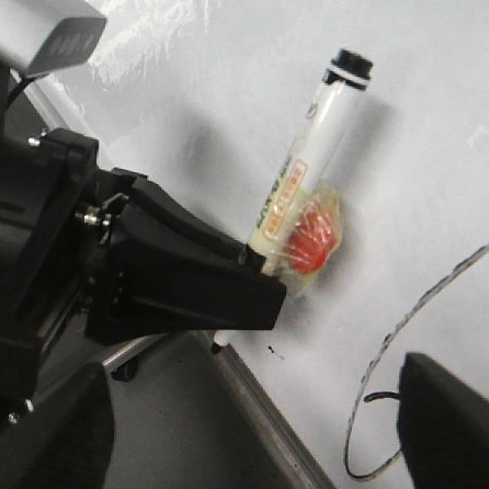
Could you tell me the width of the marker located at 330,114? Report lengths in mm. A rough figure will do.
15 mm

What is the longest measurement of the marker located at 330,114? Report lengths in mm. A rough figure will do.
85 mm

What's the depth of the marker located at 330,114 in this frame? Report lengths in mm. A rough figure will do.
204 mm

